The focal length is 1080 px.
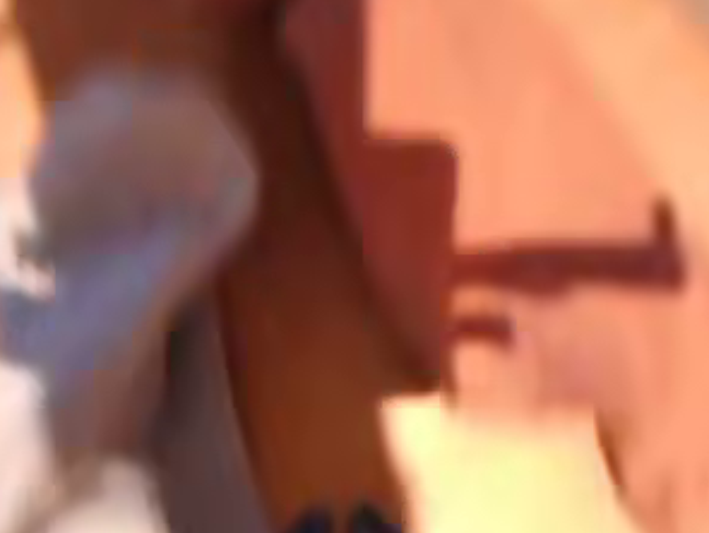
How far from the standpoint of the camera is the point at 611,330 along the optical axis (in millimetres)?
265

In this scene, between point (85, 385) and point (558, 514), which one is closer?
point (85, 385)

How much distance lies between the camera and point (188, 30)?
273 mm

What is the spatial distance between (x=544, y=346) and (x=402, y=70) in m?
0.08

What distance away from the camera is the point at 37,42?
0.27 m

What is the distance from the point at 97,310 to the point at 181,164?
0.128ft

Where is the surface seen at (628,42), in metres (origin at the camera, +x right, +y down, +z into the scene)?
(0.068, -0.055, 0.276)

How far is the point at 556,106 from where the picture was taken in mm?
275

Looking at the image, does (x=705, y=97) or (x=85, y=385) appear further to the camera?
(x=705, y=97)

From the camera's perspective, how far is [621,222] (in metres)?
0.27

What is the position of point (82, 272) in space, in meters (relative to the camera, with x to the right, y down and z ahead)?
(-0.064, 0.001, 0.252)

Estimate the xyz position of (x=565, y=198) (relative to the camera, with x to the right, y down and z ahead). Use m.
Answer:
(0.052, -0.017, 0.272)

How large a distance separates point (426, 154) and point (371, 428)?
0.07m

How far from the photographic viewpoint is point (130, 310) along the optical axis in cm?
24.5

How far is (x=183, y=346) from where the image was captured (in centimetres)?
26.9

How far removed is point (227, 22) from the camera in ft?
0.90

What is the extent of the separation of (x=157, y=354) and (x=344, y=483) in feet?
0.19

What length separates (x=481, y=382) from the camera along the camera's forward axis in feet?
0.89

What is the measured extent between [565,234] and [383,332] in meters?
0.05

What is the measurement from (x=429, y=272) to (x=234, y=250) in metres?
0.05
